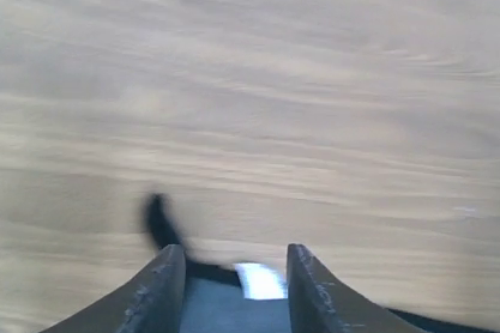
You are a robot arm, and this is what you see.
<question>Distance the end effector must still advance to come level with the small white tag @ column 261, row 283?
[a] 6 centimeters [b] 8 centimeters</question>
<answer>a</answer>
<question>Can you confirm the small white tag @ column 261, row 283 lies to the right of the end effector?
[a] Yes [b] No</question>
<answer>a</answer>
